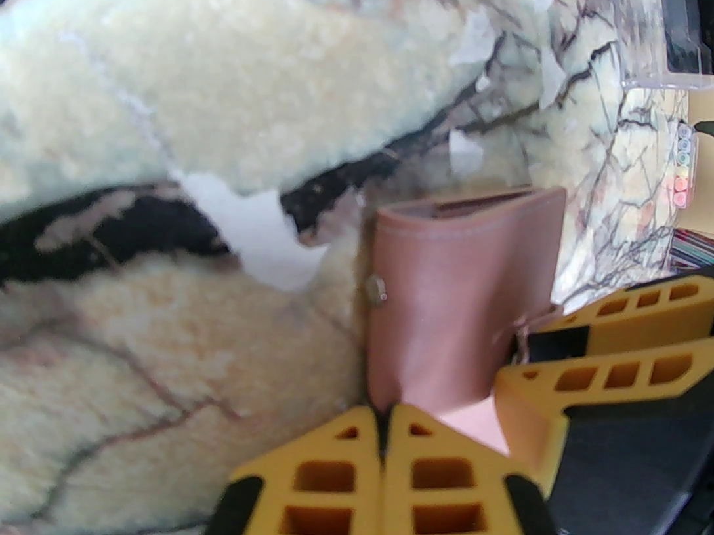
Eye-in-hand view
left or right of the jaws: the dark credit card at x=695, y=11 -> right
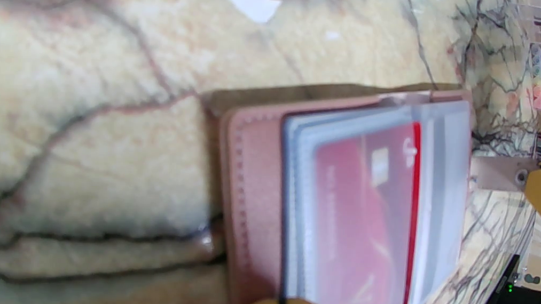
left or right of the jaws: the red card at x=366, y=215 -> right
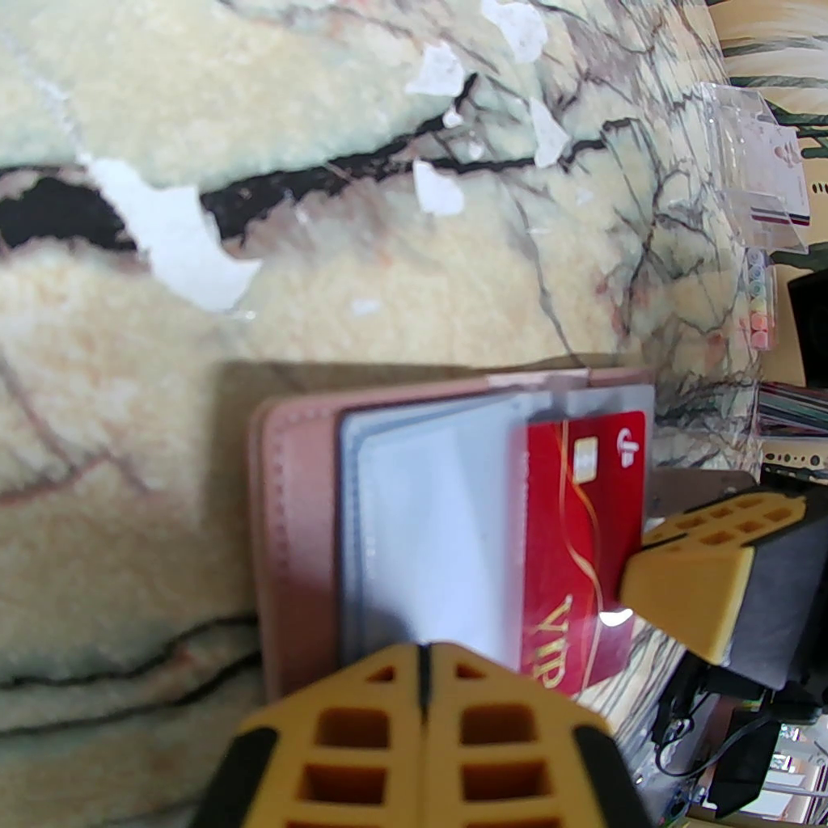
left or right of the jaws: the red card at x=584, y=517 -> right
